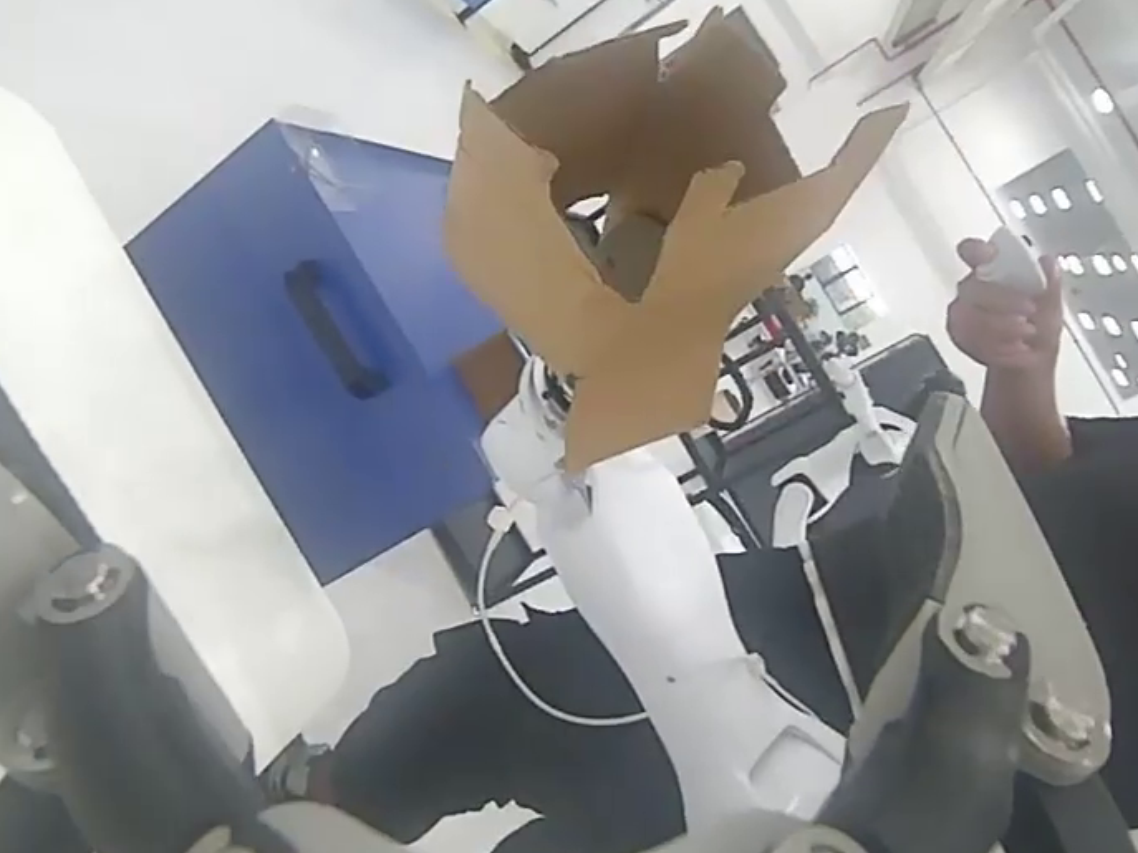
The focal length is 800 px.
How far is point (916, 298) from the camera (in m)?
6.212
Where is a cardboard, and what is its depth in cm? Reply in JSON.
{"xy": [693, 128], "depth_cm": 25.0}
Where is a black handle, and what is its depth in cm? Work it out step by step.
Pixel: (303, 285)
Edges: (296, 265), (371, 396)
Apparent span = sqrt((371 - 296)^2 + (396 - 265)^2) = 151 px
Actual span: about 14.0 cm
Depth = focal length * actual span / apparent span = 800 * 14.0 / 151 = 74.2 cm
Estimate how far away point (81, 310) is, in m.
0.630
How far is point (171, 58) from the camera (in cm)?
240.2
